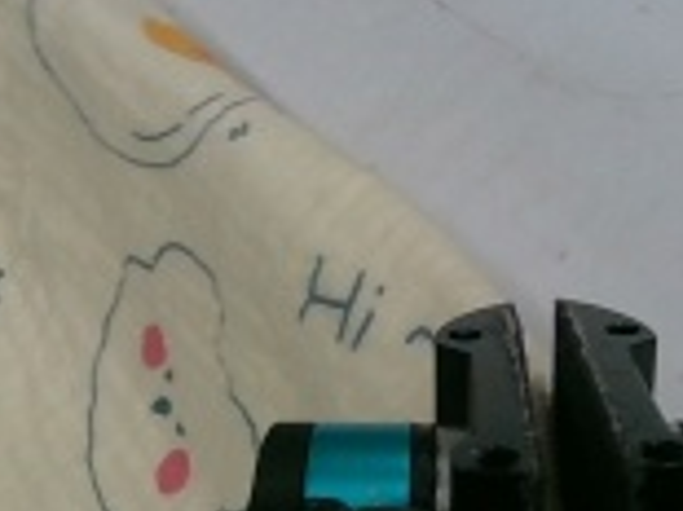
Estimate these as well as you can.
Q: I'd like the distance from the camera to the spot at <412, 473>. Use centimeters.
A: Approx. 8.2 centimeters.
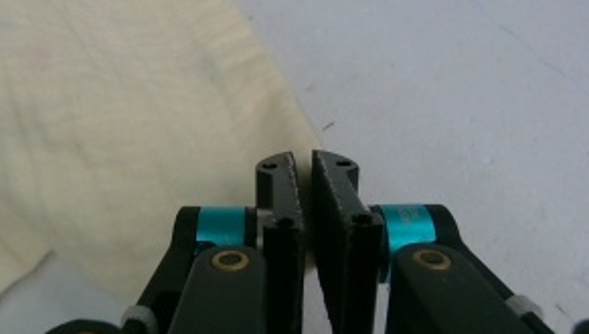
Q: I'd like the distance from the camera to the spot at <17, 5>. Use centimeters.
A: Approx. 11.5 centimeters.
